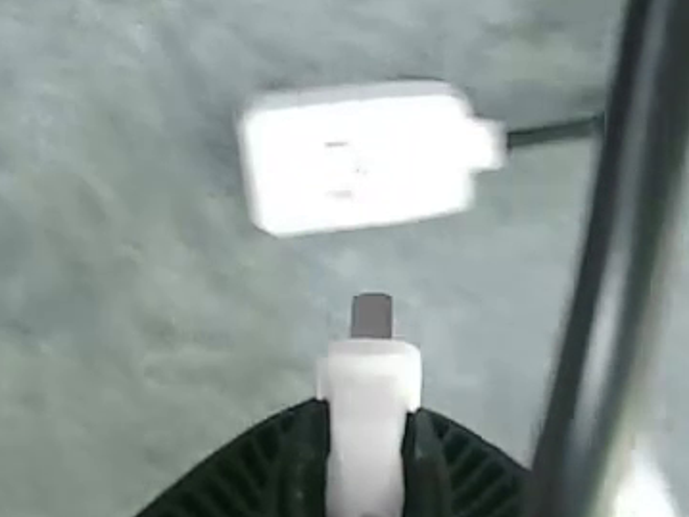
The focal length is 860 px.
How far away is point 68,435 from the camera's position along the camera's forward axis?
26.9cm

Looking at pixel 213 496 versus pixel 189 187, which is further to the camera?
pixel 189 187

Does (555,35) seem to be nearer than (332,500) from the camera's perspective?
No

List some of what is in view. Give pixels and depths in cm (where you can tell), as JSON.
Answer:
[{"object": "black cable", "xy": [647, 152]}, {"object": "grey felt table cover", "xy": [6, 95], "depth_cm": 20.9}, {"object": "white rectangular outlet socket", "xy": [352, 160], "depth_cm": 20.0}, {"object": "white two-prong plug", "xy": [365, 383], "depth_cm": 13.1}]

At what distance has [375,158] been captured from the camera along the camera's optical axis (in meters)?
0.199

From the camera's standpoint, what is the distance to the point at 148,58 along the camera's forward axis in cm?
20.4

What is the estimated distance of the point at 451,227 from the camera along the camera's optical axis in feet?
0.752

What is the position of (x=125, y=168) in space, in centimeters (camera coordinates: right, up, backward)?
(-5.4, 2.2, -21.9)

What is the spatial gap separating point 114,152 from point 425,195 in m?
0.078

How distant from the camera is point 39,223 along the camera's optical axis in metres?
0.228

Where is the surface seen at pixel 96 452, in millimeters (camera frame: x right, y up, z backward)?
(-76, -60, -274)

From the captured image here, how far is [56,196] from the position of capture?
224 millimetres

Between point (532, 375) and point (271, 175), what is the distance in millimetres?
109

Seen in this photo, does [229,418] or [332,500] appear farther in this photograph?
[229,418]

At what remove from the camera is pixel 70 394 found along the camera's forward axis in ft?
0.855

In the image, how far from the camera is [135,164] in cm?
21.9

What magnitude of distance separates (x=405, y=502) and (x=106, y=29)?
0.431ft

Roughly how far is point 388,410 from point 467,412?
14.3 centimetres
